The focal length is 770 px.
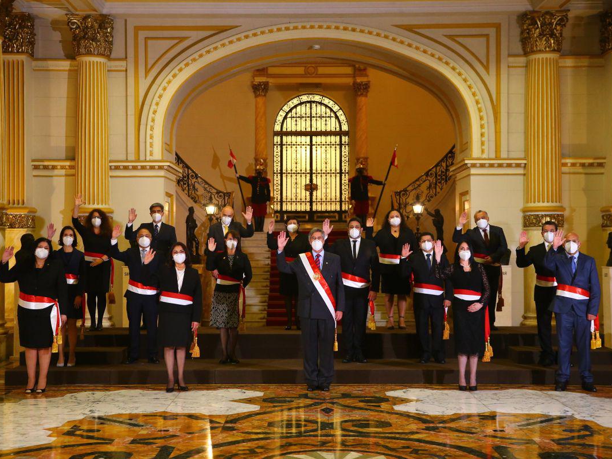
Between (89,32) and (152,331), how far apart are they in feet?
15.2

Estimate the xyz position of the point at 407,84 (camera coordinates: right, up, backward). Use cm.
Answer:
(235, 337, -1795)

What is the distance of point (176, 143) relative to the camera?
17.9m

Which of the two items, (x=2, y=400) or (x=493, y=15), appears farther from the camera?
(x=493, y=15)

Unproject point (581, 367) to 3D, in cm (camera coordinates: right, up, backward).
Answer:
(256, -128, -725)

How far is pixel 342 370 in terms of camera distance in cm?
758

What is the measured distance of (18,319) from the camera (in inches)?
270

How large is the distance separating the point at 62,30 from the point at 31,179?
2.12 m

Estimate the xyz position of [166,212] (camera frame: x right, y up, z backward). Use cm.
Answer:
(-197, 25, -1092)

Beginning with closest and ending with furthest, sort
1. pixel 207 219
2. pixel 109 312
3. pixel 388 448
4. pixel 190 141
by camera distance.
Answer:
pixel 388 448, pixel 109 312, pixel 207 219, pixel 190 141

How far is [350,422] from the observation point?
5792mm

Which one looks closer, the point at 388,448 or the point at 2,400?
the point at 388,448

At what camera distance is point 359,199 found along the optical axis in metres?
15.2

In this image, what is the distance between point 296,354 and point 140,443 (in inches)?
137

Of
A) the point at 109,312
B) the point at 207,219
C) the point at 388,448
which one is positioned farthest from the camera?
the point at 207,219

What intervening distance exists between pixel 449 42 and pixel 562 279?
4.73 meters

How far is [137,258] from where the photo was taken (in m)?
7.72

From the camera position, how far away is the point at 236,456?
4817mm

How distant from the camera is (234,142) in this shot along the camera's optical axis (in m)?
18.1

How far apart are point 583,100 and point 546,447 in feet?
22.6

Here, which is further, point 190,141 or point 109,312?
point 190,141

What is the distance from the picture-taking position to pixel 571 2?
10339 millimetres

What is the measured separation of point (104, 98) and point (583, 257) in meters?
6.55
